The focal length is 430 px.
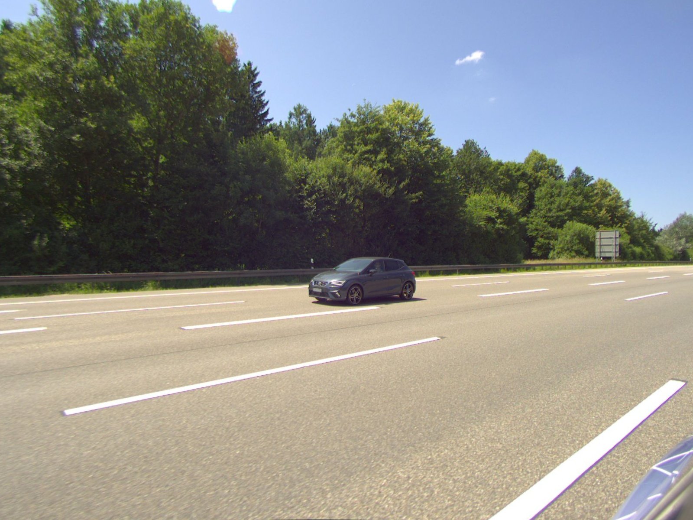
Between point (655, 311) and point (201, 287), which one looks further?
point (201, 287)

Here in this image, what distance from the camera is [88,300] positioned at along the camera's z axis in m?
13.3

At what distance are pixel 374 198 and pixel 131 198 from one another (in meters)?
17.3

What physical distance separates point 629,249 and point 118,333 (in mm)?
88761

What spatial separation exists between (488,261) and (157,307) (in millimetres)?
38885

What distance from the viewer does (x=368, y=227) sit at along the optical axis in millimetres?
34772

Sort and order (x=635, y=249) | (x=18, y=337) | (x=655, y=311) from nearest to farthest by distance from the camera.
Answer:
1. (x=18, y=337)
2. (x=655, y=311)
3. (x=635, y=249)

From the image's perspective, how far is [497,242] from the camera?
48998mm

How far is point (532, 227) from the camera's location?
7731cm

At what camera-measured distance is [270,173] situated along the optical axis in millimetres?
26087

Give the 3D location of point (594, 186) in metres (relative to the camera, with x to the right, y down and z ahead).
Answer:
(43.36, -12.41, 78.17)

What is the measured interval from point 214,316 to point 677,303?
14825 mm

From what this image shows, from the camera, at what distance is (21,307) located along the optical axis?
11.6m

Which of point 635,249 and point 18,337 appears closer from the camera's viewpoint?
point 18,337

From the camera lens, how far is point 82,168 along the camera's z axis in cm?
2129

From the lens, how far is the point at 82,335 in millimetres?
7713

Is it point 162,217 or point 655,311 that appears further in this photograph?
point 162,217

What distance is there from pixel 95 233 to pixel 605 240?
6808cm

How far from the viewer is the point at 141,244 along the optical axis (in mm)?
23028

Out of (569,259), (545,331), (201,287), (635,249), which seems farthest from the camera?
(635,249)

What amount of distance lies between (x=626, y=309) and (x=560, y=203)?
70.1m

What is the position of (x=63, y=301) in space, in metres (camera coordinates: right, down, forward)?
(-9.12, 1.28, 13.35)

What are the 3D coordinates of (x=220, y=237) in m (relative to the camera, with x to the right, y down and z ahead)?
(-7.51, -1.28, 25.17)
